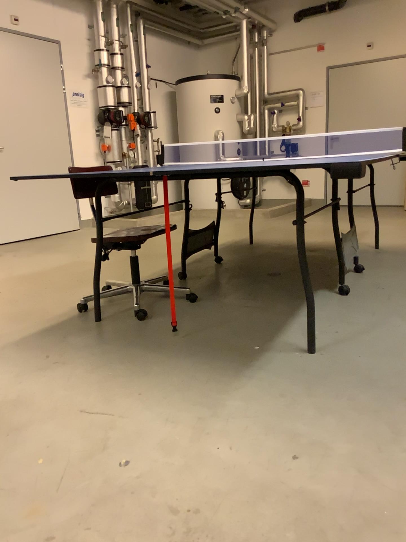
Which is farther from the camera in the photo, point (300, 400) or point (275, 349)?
point (275, 349)

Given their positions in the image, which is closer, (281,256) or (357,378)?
(357,378)

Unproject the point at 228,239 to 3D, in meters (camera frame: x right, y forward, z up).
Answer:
(0.25, 4.27, 0.25)

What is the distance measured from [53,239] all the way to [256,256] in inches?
98.4

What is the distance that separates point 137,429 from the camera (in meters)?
1.34

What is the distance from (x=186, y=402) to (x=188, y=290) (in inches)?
51.4

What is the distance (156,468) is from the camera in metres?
1.17

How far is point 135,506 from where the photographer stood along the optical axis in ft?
3.42

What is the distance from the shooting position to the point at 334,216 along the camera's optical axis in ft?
8.31

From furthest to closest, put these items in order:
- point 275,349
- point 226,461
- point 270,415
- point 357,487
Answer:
1. point 275,349
2. point 270,415
3. point 226,461
4. point 357,487

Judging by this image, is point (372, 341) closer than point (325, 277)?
Yes

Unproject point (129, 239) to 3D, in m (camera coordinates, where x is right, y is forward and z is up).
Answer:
(-0.40, 2.43, 0.14)

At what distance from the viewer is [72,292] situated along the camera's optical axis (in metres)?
2.88

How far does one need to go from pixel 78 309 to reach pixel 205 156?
1334 millimetres

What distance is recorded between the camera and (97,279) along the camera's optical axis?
2297mm

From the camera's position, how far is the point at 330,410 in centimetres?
139

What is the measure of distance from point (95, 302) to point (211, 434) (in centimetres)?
121

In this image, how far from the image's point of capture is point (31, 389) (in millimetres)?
1621

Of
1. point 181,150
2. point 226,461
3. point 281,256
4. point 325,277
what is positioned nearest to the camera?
point 226,461

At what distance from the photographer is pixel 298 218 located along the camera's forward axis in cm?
180

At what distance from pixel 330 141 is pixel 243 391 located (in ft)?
5.51

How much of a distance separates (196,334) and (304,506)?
1105 mm

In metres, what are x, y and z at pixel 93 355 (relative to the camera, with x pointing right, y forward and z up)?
(-0.46, 1.89, -0.38)
